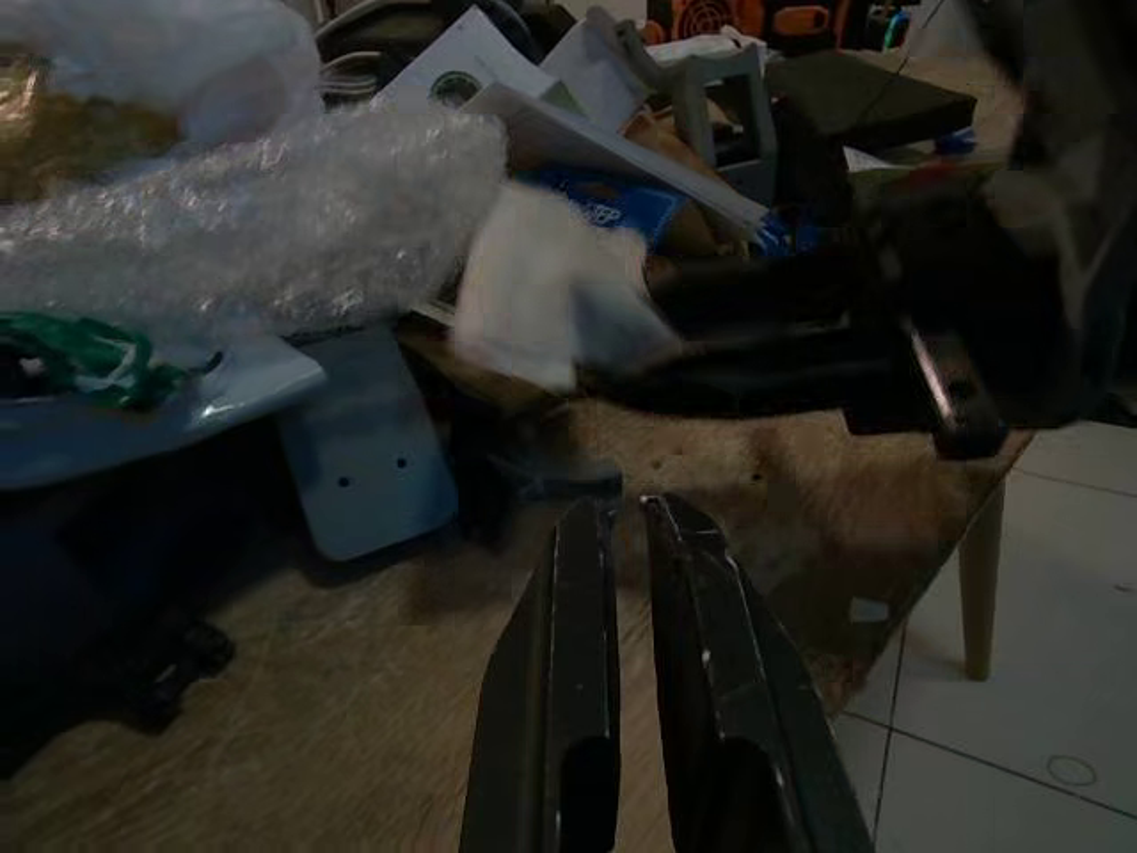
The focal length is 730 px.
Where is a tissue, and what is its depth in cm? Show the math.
Pixel: (533, 294)
Edges: (465, 263), (678, 334)
Apparent span = sqrt((678 - 465)^2 + (334 - 263)^2) = 225 px
Actual span: about 5.8 cm
Distance from the camera = focal length * actual span / apparent span = 730 * 5.8 / 225 = 18.8 cm
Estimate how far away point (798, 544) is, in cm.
25.8
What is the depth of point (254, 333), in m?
0.198
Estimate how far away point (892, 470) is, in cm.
28.8
